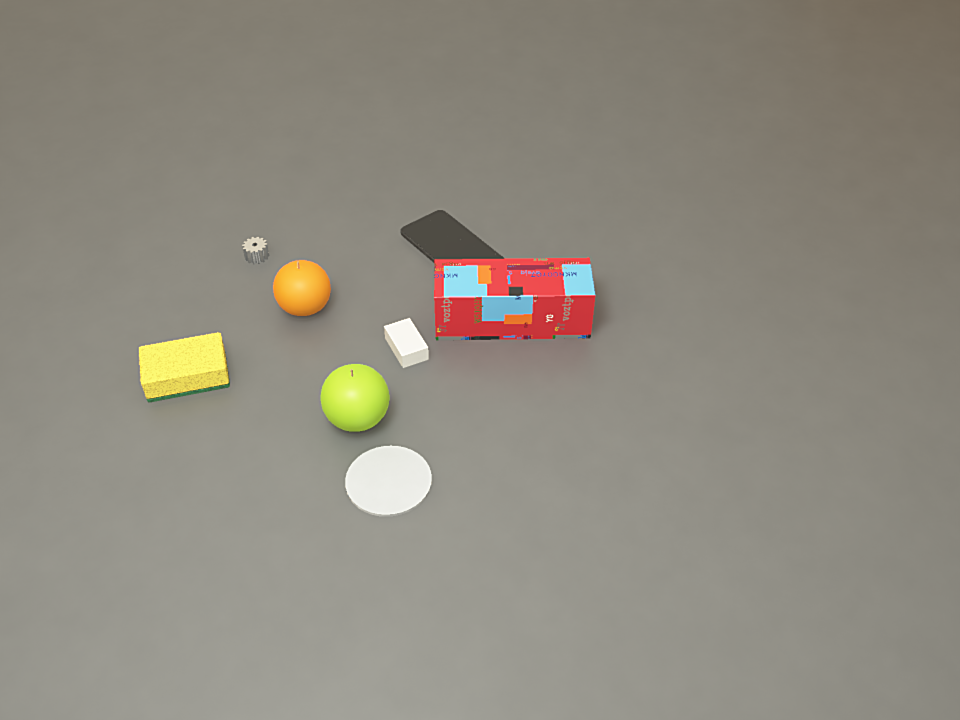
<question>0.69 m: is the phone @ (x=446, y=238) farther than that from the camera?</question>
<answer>yes</answer>
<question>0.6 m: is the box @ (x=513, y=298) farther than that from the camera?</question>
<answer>yes</answer>
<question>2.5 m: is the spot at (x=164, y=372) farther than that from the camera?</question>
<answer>no</answer>
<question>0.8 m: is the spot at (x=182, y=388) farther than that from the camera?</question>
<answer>yes</answer>
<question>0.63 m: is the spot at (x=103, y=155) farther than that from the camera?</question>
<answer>yes</answer>
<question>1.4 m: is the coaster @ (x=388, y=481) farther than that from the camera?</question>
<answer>no</answer>
